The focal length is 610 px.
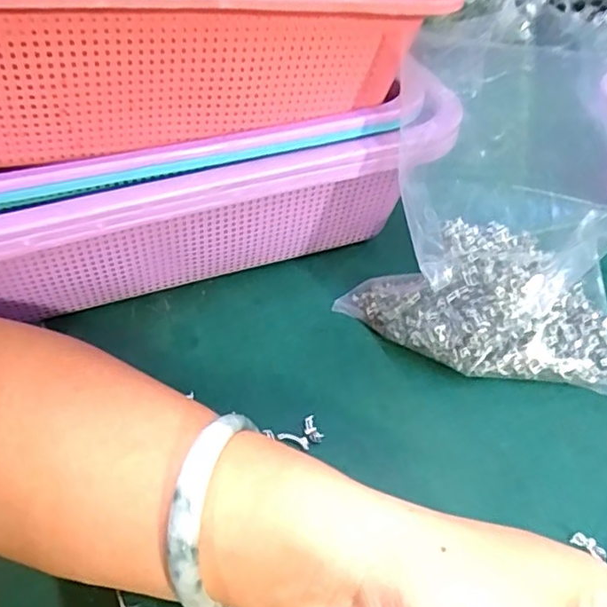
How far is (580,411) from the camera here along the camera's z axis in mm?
310

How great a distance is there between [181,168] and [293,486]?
15.2 cm

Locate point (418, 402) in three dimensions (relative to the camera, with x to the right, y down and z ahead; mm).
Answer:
(56, 49, 308)

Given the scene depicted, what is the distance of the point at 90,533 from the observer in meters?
0.202

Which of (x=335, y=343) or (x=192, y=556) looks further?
(x=335, y=343)

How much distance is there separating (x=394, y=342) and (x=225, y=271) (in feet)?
0.347

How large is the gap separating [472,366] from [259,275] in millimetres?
132

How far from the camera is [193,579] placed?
0.629 feet

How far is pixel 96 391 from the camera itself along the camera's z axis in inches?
8.90

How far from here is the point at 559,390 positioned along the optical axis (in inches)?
12.45

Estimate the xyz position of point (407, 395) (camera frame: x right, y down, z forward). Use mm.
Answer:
(51, 46, 311)

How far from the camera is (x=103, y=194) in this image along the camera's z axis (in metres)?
0.269

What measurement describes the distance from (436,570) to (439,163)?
8.43 inches

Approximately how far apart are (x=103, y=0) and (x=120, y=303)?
17.2 centimetres

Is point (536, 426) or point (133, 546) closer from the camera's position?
point (133, 546)

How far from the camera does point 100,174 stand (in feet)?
0.855

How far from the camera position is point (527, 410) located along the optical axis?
0.308m

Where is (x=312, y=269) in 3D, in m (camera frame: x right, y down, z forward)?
(0.005, -0.020, 0.373)

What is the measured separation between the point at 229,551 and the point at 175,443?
41mm

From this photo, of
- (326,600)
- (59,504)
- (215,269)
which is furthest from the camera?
(215,269)

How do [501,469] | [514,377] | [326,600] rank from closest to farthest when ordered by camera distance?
[326,600] < [501,469] < [514,377]

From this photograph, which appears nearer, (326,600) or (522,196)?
(326,600)

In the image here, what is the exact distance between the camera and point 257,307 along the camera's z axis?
34.9 cm
